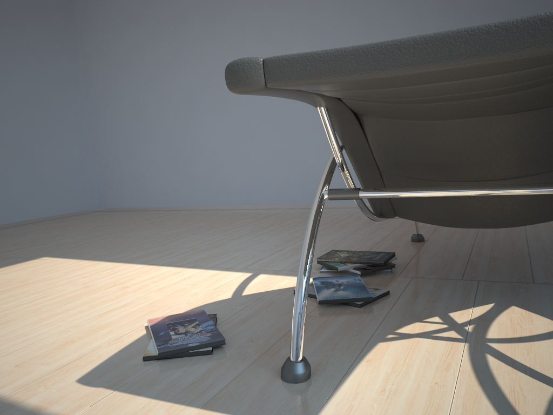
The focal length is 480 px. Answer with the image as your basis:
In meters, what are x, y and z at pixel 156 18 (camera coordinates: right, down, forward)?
(-1.28, -2.03, 5.13)

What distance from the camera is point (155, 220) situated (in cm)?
457

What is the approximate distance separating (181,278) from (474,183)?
1.38 meters

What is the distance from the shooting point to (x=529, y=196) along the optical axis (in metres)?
1.38

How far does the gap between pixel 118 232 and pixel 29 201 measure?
1.77 m

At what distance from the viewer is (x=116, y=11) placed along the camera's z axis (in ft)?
17.5

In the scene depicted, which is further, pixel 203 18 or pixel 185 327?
pixel 203 18

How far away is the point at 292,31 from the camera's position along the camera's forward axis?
14.7 feet

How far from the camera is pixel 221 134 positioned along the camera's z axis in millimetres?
4961

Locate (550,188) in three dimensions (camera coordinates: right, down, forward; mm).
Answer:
(618, -42, 1082)

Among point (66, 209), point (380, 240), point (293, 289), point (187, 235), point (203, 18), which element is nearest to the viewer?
point (293, 289)

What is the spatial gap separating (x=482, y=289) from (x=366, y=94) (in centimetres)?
120

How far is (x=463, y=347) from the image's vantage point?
1.26 meters

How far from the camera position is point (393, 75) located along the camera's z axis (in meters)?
0.65

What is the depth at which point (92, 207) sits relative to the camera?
580cm

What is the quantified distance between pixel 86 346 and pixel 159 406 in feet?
1.66

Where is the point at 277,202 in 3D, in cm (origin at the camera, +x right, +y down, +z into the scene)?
(1, -5, 478)

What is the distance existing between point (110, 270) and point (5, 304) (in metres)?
0.57

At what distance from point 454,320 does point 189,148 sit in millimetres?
4103

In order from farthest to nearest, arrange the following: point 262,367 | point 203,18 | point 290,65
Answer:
point 203,18, point 262,367, point 290,65

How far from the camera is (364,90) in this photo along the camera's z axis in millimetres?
801

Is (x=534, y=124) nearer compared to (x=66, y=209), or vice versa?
(x=534, y=124)

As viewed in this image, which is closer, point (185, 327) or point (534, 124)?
point (534, 124)
